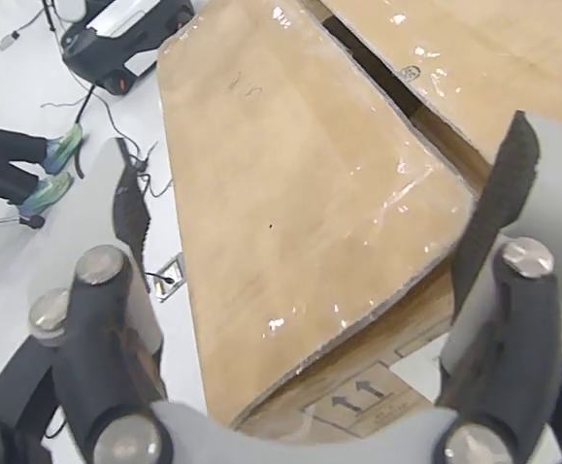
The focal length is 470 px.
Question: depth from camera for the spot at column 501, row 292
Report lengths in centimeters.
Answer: About 7.7 cm

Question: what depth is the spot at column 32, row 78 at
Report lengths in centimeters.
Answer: About 294.4 cm

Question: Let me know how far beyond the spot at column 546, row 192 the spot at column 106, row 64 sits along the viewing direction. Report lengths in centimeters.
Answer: About 187.3 cm

